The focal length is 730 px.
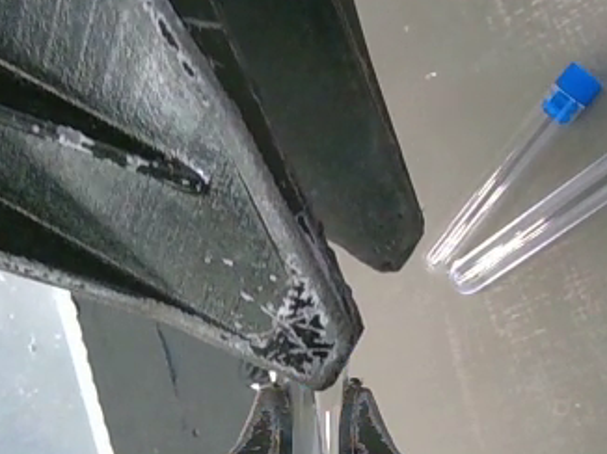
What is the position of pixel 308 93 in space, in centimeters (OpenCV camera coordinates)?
(0.1, -2.6, 14.6)

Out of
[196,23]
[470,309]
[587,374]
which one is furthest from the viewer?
[470,309]

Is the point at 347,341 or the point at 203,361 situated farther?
the point at 203,361

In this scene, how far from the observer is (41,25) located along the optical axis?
10.2 cm

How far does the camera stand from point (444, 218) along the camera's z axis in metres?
0.265

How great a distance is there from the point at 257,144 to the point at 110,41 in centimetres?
2.3

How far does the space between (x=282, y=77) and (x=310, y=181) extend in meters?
0.021

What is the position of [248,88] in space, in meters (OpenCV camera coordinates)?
(-0.007, -0.018, 0.102)

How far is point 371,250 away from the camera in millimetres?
153

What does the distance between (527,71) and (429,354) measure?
4.14 inches

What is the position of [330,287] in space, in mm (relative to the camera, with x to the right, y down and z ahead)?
(4, 9, 106)

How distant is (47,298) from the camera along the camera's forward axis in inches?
15.32

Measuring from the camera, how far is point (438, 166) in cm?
26.8

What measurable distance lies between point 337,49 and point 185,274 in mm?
56

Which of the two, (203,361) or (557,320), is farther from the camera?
(203,361)

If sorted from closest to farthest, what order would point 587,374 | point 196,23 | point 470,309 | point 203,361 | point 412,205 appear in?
point 196,23, point 412,205, point 587,374, point 470,309, point 203,361

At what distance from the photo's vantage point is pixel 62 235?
0.115 meters

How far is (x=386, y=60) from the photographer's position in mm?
283

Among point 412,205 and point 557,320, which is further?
point 557,320

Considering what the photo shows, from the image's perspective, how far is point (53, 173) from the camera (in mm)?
111

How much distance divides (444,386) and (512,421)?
0.028 metres

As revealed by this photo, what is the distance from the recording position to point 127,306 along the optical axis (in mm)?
115

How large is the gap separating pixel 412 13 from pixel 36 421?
284mm
